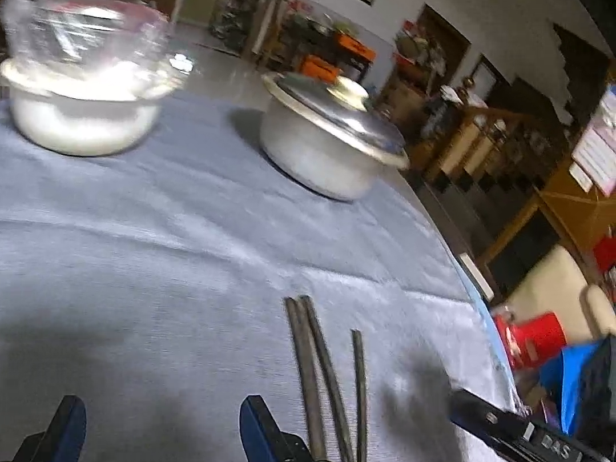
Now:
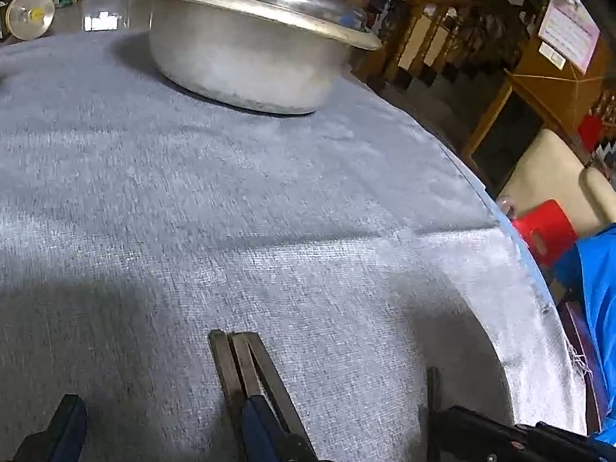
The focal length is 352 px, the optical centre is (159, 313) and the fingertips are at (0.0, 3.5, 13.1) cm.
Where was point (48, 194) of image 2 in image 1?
[204, 207]
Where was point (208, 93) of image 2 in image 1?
[292, 174]
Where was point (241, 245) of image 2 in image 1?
[302, 263]
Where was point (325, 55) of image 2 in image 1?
[369, 167]
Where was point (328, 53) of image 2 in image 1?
[371, 167]
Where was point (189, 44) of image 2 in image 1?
[291, 140]
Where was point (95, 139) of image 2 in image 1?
[226, 184]
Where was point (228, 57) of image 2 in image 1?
[311, 155]
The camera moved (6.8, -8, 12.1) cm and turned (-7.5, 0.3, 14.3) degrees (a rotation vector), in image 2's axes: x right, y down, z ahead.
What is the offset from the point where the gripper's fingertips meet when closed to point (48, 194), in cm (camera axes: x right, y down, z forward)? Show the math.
Same point in image 1: (204, 207)
Lens distortion: large, but it mostly cancels out here
Corrected for the turn = (204, 207) rotated by (7.5, -0.3, -14.3) degrees = (170, 147)
Disparity in x = 170 - 48 = 122 px
Pixels from centre = 170 - 159 = 11 px
Depth = (focal length · move right - pixels from centre · move ahead) / disparity = (352 · 6.8 - 11 · 12.1) / 122 = (2393.6 - 133.1) / 122 = 2260.5 / 122 = 18.5 cm
Right of the camera ≈ -6.3 cm
Down from the camera ≈ -6.8 cm
Offset = (right, down, depth) - fingertips = (-6.3, -6.8, 18.5) - (0.0, 3.5, 13.1) = (-6.3, -10.3, 5.4) cm
Between the fingers? no
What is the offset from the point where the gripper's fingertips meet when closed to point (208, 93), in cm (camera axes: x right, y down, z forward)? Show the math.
Same point in image 1: (292, 174)
Lens distortion: too large to triangulate
Depth ≈ 23.5 cm
Right of the camera ≈ 3.8 cm
Down from the camera ≈ -17.3 cm
Offset = (right, down, depth) - fingertips = (3.8, -17.3, 23.5) - (0.0, 3.5, 13.1) = (3.8, -20.8, 10.4) cm
Between the fingers? no
